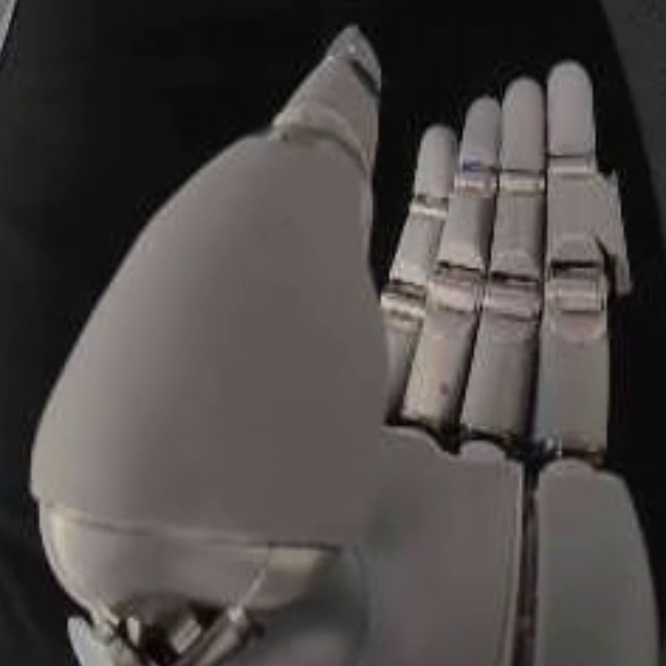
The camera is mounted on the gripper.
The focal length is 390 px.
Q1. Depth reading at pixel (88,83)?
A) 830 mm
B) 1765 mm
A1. A

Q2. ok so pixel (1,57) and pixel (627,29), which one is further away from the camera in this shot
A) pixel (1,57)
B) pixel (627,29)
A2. A

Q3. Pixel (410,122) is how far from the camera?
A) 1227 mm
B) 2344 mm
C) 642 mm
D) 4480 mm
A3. C

